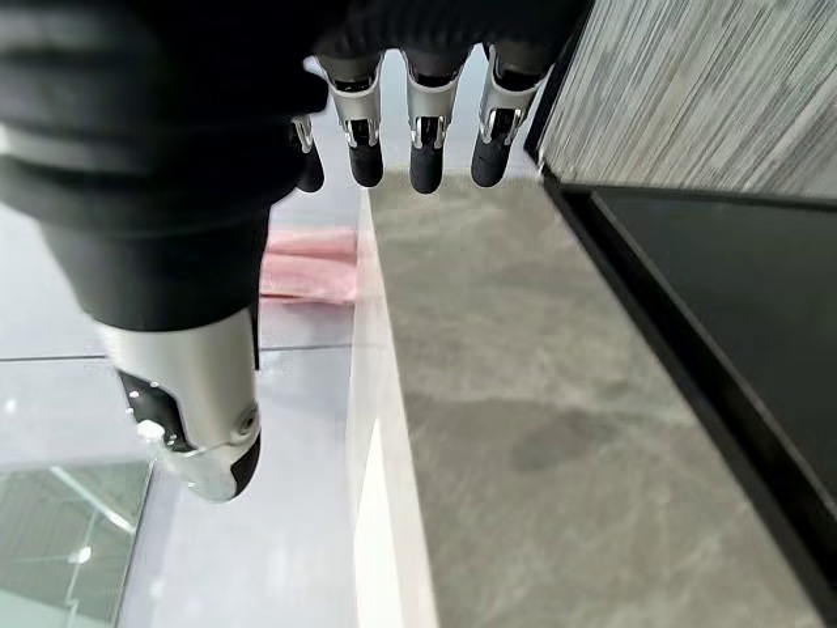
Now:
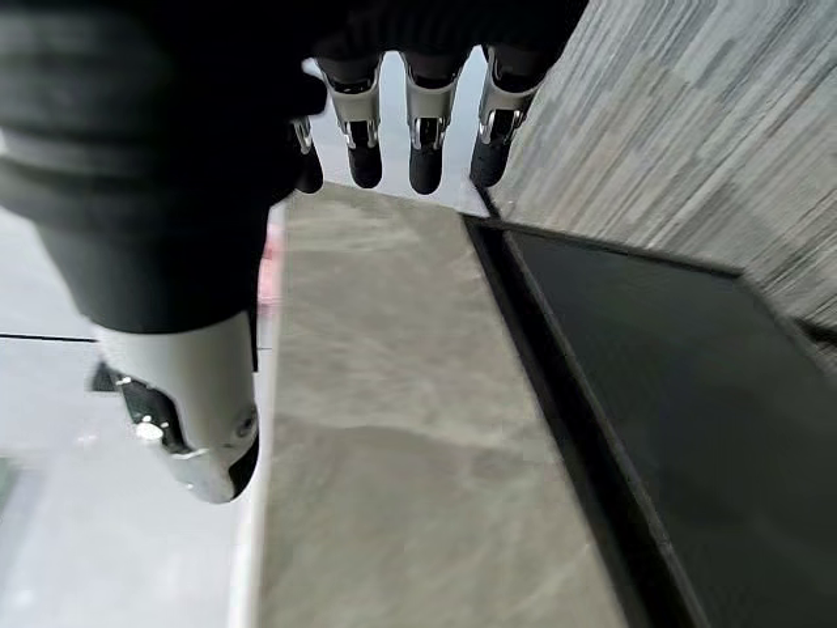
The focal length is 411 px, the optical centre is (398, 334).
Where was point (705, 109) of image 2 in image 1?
[788, 32]
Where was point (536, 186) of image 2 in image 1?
[601, 146]
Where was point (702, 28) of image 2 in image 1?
out of view
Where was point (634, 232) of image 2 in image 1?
[723, 178]
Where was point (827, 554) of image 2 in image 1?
out of view
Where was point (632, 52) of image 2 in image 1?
out of view
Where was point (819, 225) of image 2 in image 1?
out of view
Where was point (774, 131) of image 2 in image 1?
out of view
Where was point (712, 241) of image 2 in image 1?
[817, 175]
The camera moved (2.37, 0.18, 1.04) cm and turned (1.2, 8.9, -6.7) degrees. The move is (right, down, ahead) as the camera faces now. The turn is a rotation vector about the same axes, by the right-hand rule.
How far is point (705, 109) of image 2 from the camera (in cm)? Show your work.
In image 1: (788, 32)
Lens distortion: too large to triangulate
Depth ≈ 78.8 cm
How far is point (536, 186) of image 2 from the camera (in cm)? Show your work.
In image 1: (601, 146)
Lens distortion: small
Corrected for the turn = (601, 146) rotated by (-1.2, -8.9, 6.7) degrees = (544, 187)
Disparity in x = 544 - 536 = 8 px, too small to triangulate
Depth ≈ 124.1 cm
